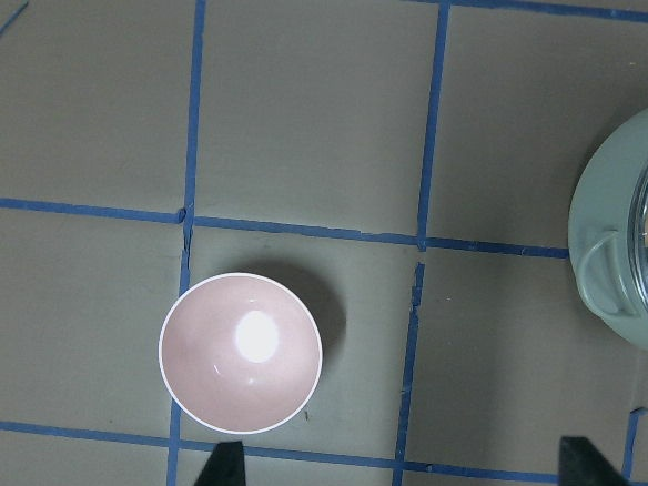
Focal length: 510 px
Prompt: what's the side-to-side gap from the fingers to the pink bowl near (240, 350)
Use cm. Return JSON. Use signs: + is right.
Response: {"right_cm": -13.6}

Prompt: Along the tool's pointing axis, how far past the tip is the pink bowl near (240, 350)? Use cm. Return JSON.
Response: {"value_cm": 36.2}

